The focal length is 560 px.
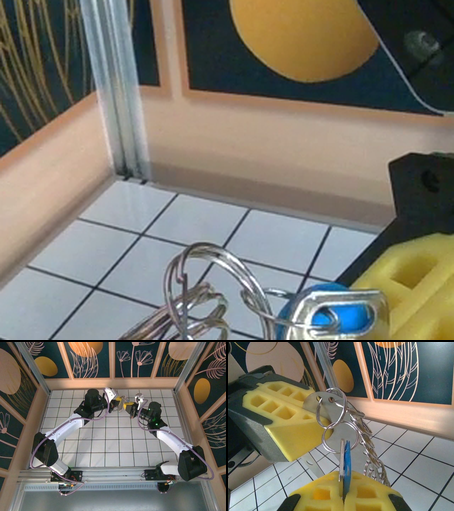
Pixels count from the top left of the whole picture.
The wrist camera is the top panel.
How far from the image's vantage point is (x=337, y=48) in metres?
0.653

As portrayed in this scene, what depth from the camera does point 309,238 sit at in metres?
0.642

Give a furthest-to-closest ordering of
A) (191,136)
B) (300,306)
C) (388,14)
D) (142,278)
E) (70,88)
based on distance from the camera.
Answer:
(191,136) → (70,88) → (142,278) → (388,14) → (300,306)

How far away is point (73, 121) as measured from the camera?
2.372ft

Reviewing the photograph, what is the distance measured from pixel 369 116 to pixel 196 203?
9.07 inches

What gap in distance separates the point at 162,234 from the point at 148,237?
1.7cm

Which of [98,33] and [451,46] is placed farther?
[98,33]

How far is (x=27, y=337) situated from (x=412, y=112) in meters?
0.479

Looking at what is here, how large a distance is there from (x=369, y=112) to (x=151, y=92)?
28.9 cm

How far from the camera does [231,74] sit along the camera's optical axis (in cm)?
71.8

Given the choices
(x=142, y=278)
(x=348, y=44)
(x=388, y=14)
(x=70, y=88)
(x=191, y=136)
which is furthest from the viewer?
(x=191, y=136)

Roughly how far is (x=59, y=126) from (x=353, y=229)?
1.242ft

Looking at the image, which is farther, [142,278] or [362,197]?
[362,197]

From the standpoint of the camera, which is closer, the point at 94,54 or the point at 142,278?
the point at 142,278

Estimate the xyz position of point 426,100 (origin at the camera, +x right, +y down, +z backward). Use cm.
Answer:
(4.7, -1.6, -14.1)

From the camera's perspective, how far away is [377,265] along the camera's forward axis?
13.9 centimetres

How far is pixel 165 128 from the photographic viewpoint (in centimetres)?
79.6

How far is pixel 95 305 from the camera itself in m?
0.561

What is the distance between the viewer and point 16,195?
0.639 m

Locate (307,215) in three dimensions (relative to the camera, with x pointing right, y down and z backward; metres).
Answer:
(0.095, 0.056, -0.682)

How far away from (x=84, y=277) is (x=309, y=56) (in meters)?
0.357

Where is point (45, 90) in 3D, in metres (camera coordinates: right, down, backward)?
(-0.217, -0.095, -0.662)

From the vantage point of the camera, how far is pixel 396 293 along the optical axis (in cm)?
12.8
